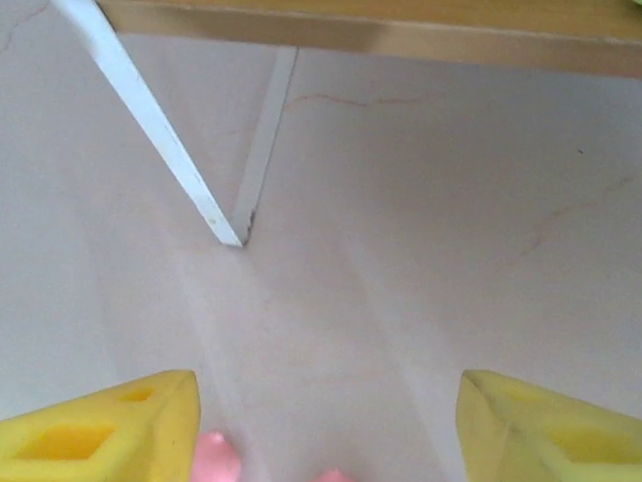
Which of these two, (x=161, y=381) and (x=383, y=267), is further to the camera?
(x=383, y=267)

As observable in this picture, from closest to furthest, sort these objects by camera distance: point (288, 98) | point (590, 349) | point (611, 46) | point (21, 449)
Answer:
1. point (21, 449)
2. point (611, 46)
3. point (590, 349)
4. point (288, 98)

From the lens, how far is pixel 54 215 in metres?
0.28

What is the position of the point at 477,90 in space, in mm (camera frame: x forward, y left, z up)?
(289, -94, 91)

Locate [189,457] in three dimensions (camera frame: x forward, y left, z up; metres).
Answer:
(0.092, 0.025, -0.041)

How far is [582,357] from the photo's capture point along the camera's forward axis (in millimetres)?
231

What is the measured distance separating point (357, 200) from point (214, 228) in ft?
0.26

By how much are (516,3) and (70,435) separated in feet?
0.39

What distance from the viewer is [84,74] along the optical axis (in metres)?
0.32

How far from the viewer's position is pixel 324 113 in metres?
0.29

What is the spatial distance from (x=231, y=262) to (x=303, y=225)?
0.04 meters

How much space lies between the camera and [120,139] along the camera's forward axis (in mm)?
298

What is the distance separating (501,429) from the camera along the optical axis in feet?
0.24

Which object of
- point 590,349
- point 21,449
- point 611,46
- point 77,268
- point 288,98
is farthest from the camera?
point 288,98

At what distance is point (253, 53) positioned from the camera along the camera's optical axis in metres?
0.31

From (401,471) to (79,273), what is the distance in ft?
0.64

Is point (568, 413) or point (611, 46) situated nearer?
point (568, 413)

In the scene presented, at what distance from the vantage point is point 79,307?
0.26 meters

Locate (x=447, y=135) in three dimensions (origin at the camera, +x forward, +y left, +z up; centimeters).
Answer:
(27.9, -7.4, 6.1)

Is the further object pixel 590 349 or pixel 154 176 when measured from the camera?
pixel 154 176

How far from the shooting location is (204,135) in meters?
0.29

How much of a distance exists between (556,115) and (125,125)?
0.26 meters

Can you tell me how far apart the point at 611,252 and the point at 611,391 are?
6.9 cm
